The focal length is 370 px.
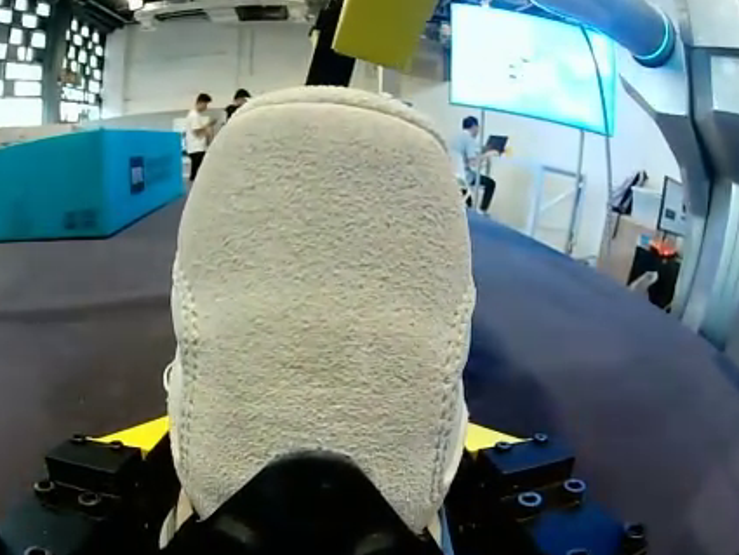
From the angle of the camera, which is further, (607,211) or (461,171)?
(461,171)

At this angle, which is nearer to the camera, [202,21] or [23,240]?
[23,240]

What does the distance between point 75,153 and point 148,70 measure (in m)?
6.95

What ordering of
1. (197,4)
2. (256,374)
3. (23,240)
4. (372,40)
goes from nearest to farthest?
(256,374) → (372,40) → (23,240) → (197,4)

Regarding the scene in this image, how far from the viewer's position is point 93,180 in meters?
0.34

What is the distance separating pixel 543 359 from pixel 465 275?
18.9 cm

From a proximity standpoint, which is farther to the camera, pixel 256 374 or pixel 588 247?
pixel 588 247

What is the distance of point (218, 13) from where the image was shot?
4.87m

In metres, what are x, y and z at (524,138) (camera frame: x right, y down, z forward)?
(1.684, -1.447, 3.471)

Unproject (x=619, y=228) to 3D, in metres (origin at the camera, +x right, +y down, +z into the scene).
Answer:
(2.076, -0.390, 2.490)

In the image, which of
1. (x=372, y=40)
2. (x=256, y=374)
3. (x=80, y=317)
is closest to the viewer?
(x=256, y=374)

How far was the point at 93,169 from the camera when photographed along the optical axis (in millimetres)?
338

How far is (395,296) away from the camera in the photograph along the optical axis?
6.2 centimetres

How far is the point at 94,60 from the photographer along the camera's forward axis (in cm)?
433.1

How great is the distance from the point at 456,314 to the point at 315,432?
0.108 feet

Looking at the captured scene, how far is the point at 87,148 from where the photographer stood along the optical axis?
1.069 ft

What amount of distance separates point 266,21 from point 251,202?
7.15 meters

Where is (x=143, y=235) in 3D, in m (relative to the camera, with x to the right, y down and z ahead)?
(-0.279, -0.053, 0.394)

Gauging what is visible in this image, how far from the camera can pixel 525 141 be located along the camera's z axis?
11.352 ft

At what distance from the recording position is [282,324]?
0.06 m

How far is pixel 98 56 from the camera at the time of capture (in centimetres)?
438.6

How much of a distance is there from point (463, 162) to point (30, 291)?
3.94 meters
